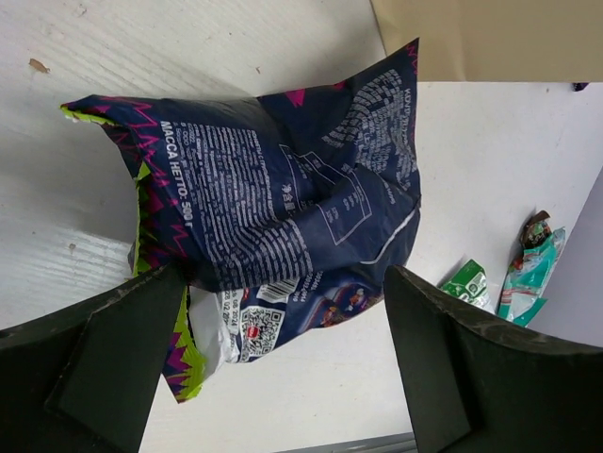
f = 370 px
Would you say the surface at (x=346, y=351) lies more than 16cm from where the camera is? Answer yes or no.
Yes
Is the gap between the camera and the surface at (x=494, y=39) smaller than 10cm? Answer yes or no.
No
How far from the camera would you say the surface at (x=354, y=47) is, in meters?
0.25m
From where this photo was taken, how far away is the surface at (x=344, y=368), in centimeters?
36cm
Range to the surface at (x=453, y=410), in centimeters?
8cm
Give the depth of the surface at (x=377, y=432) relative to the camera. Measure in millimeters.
451mm
